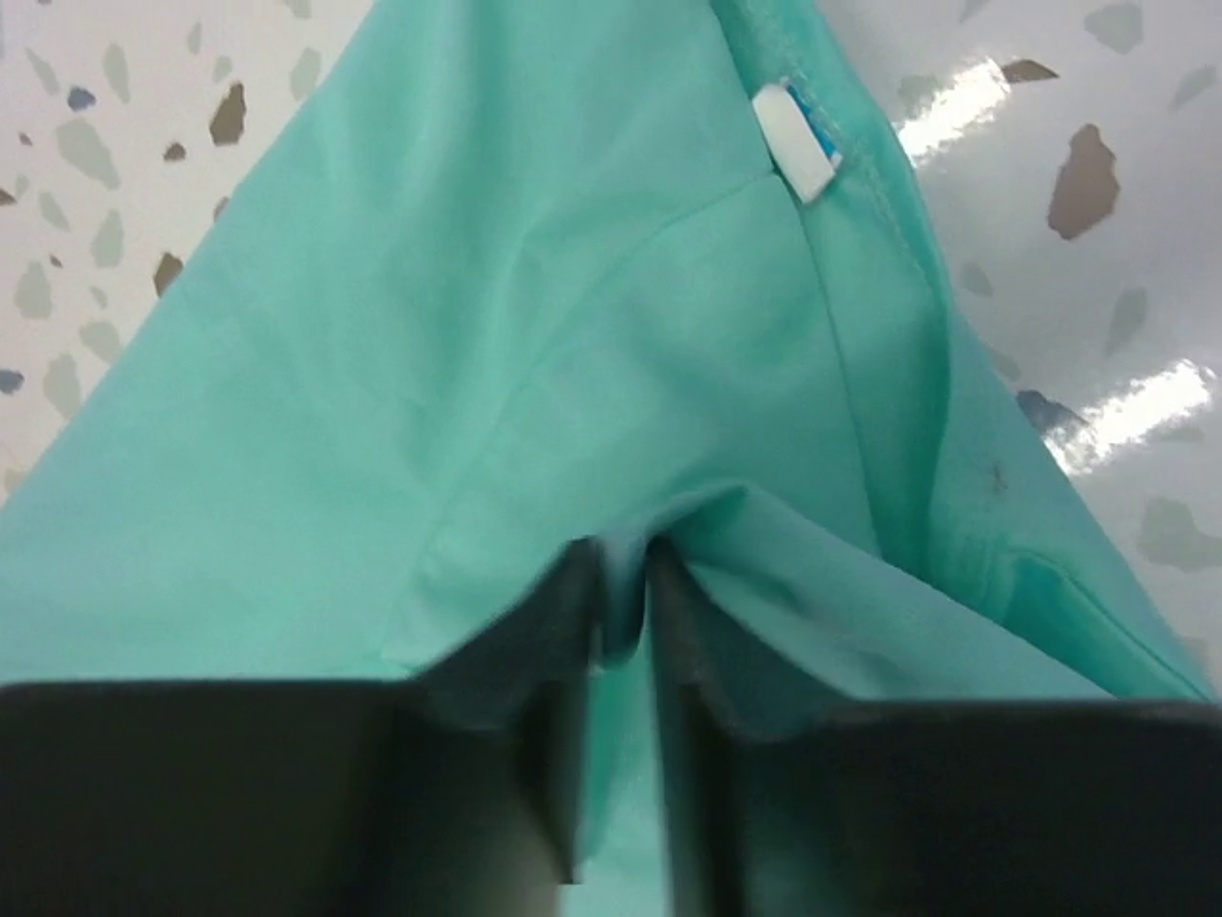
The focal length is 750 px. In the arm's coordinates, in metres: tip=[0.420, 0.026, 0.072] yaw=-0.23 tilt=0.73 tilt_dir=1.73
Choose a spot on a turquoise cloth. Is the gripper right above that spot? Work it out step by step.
Turquoise cloth: pixel (516, 306)
Spot straight below the gripper: (669, 513)
Offset right in the picture ≈ -0.043 m
Offset up in the picture ≈ 0.049 m
Picture right, in the arm's axes = (cos(yaw), sin(yaw)) = (cos(-0.23), sin(-0.23)) = (0.974, -0.228)
Picture up, in the arm's axes = (-sin(yaw), cos(yaw)) = (0.228, 0.974)
Move = offset right × picture right + offset up × picture up = -0.043 × (0.974, -0.228) + 0.049 × (0.228, 0.974) = (-0.031, 0.058) m
Target = tip + move = (0.420, 0.026) + (-0.031, 0.058) = (0.389, 0.084) m
Length of the move = √((-0.031)² + 0.058²) = 0.066 m
Lined up (within 0.02 m)? 0.066 ≥ 0.02, so no
